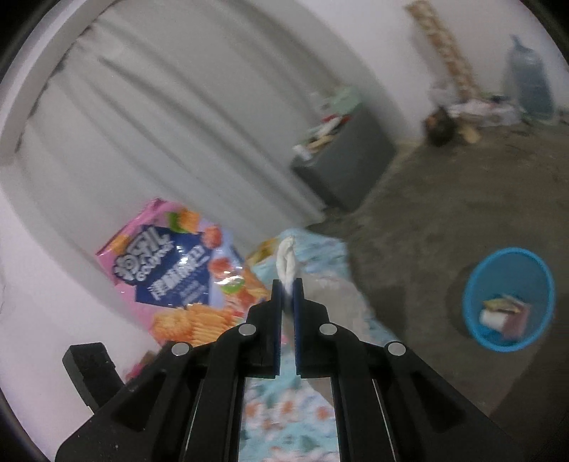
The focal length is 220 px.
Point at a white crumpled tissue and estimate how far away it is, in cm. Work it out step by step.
Position in the image: (286, 261)
Endpoints: (276, 269), (298, 266)
Apparent size = sqrt((298 - 276)^2 + (269 - 266)^2) = 22 px
True size ≈ 1.3 cm
Distance = focal length * true size / apparent size = 220 * 1.3 / 22 = 13.0 cm
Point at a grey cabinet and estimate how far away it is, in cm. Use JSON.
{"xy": [348, 167], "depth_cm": 117.0}
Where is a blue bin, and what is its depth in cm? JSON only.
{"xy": [478, 284], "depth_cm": 36.8}
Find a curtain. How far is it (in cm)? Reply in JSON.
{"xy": [160, 124], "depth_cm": 91.9}
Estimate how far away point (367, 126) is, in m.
1.153
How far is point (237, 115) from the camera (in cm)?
114.2
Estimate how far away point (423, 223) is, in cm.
80.7
